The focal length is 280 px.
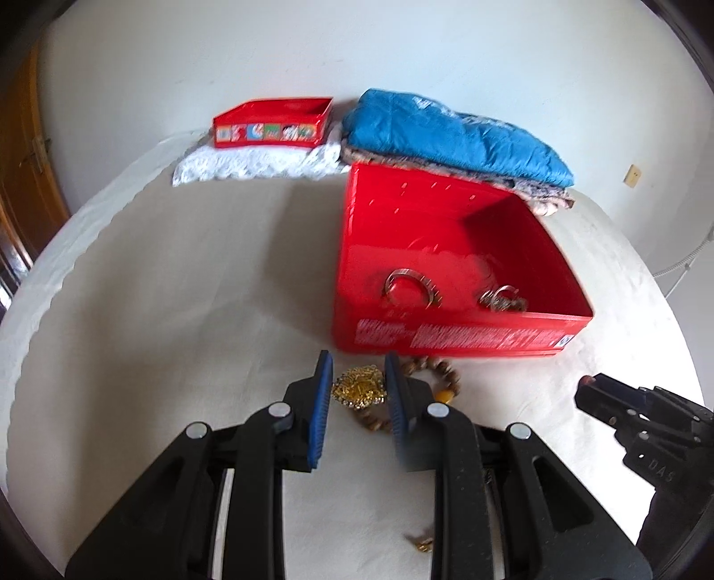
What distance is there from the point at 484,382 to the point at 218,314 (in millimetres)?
252

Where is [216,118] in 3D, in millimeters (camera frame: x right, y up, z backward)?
(-281, 346, -407)

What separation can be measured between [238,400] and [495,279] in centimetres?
30.6

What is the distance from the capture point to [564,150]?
601 mm

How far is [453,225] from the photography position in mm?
372

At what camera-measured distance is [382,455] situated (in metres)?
0.173

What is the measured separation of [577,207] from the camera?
55.4cm

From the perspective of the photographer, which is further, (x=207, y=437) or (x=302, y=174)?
(x=302, y=174)

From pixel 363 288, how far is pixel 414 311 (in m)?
0.100

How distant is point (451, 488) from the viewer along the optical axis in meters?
0.045

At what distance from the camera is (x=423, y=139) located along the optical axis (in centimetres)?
40.6

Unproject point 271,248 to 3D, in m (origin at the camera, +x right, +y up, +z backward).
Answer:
(-0.100, 0.051, -0.299)

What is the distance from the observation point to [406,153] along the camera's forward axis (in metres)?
0.421

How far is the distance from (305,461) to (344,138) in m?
0.522

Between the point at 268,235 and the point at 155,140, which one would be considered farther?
the point at 155,140

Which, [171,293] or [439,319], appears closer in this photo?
[439,319]

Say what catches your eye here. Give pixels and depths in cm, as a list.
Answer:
- gold brooch (359, 387): 12.1 cm

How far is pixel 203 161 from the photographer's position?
39.7 centimetres
